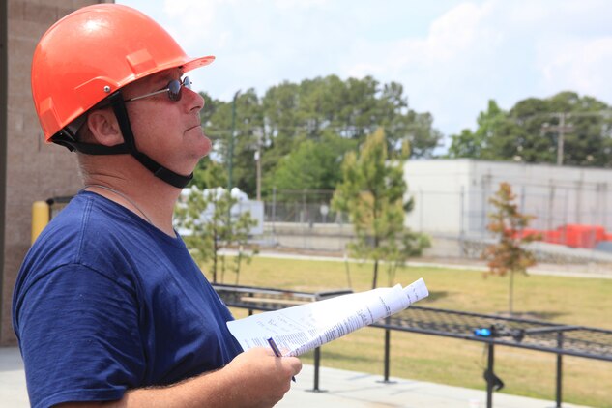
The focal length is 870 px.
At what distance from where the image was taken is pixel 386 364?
8812mm

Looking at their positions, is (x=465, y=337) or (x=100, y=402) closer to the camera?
(x=100, y=402)

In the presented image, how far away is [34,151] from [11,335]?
1837mm

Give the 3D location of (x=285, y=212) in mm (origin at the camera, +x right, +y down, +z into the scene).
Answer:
(-1475, 597, 62906)

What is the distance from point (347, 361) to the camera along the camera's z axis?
43.1 ft

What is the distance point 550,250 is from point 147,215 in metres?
47.8

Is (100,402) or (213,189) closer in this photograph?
(100,402)

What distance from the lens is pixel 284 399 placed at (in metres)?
7.63

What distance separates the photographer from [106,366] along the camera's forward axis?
4.86 feet

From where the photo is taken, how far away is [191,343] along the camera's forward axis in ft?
5.48

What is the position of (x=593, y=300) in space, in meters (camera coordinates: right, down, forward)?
(9.13, 3.06, 27.53)

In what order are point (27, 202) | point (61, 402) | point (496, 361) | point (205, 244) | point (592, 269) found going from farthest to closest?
point (592, 269) > point (205, 244) > point (496, 361) > point (27, 202) > point (61, 402)

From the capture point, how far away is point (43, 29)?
28.9ft

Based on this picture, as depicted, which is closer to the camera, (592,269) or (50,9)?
(50,9)

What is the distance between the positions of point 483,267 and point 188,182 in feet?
131

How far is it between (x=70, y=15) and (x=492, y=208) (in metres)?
55.1

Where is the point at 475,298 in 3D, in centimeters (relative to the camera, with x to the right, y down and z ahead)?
(543, 303, 2781)

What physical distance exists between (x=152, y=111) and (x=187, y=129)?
9 centimetres

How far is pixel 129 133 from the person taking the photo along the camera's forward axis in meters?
1.77

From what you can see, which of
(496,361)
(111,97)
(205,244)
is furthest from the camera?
(205,244)

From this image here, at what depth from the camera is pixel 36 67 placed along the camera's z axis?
185cm

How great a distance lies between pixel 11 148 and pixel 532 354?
36.2 feet

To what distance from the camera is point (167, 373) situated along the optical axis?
64.9 inches
